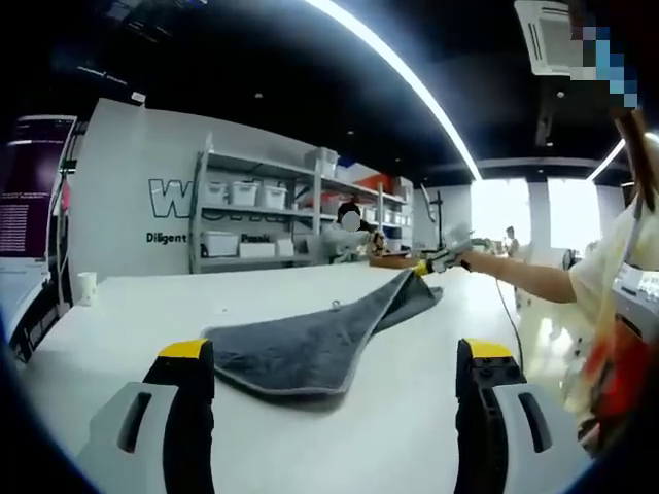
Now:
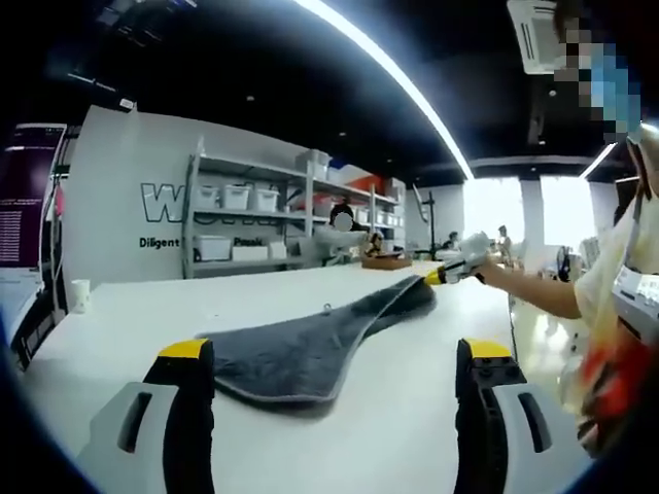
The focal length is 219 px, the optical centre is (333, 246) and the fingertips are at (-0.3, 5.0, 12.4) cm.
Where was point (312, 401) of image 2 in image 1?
[324, 394]
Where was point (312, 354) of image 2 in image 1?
[322, 349]
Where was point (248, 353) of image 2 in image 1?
[258, 347]
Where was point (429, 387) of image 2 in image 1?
[435, 384]
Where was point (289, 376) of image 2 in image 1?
[300, 370]
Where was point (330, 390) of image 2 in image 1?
[340, 384]
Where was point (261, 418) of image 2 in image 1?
[270, 411]
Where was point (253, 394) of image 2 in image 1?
[264, 388]
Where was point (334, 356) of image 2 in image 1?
[343, 351]
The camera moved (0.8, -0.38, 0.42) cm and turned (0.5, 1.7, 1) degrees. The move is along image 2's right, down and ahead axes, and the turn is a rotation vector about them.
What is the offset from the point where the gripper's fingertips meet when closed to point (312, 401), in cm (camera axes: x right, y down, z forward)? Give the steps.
In image 1: (324, 394)
Lens distortion: too large to triangulate
Estimated depth ≈ 21.1 cm
Right of the camera ≈ -2.4 cm
Down from the camera ≈ 18.6 cm
From the fingertips = (right, down, depth) - fingertips = (-2.4, 18.6, 21.1) - (-0.3, 5.0, 12.4) = (-2.1, 13.6, 8.7) cm
Would the fingertips close on that exact spot? no
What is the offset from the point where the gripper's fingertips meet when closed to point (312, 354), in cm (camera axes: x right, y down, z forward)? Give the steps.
In image 1: (322, 349)
Lens distortion: small
Without the rotation = (322, 349) rotated by (-0.5, -1.7, -1) degrees = (317, 352)
Disparity in x = 317 - 312 = 5 px, too small to triangulate
Estimated depth ≈ 32.0 cm
Right of the camera ≈ -3.4 cm
Down from the camera ≈ 17.4 cm
From the fingertips = (right, down, depth) - fingertips = (-3.4, 17.4, 32.0) - (-0.3, 5.0, 12.4) = (-3.1, 12.4, 19.6) cm
Would the fingertips close on that exact spot? no
